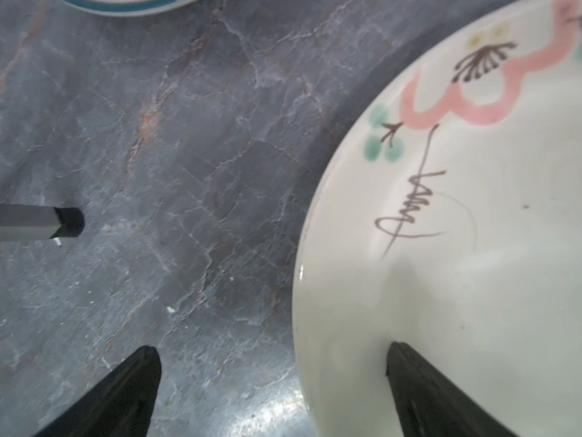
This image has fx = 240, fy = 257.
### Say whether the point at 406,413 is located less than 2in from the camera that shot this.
No

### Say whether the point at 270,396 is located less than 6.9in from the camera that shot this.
Yes

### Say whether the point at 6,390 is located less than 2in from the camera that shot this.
No

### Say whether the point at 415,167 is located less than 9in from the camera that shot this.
Yes

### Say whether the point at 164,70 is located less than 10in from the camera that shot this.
Yes

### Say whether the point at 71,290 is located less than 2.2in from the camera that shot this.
No

